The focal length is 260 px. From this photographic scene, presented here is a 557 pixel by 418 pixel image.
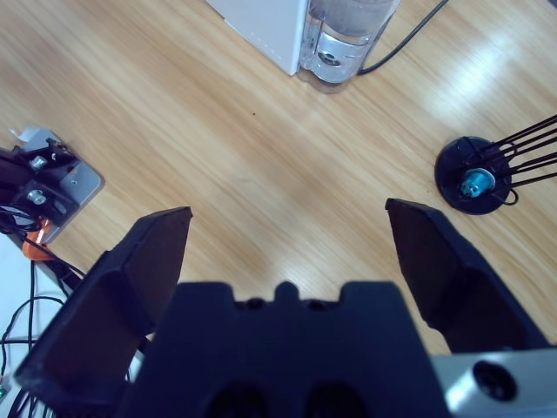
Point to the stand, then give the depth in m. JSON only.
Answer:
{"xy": [450, 169], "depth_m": 0.356}

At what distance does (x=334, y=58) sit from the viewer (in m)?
0.298

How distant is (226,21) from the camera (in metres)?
0.358

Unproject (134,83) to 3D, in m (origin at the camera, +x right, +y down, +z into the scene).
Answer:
(-0.203, -0.186, 0.345)

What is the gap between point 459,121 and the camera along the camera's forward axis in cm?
37.1

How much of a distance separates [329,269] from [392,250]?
91 mm

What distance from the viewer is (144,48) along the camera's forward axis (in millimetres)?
350

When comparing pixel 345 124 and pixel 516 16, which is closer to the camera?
pixel 345 124

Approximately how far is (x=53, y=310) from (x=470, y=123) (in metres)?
0.610

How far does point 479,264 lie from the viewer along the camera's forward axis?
2.83 inches

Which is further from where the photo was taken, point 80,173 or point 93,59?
point 93,59

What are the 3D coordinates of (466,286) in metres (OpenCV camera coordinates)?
(0.052, 0.019, 0.074)

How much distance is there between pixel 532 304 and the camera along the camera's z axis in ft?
1.160

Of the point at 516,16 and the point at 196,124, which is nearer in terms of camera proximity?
the point at 196,124

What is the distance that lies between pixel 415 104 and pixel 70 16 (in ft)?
1.658

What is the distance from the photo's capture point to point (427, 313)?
8.8 cm

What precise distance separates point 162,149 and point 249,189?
0.125 m

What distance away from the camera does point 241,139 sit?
1.141 ft
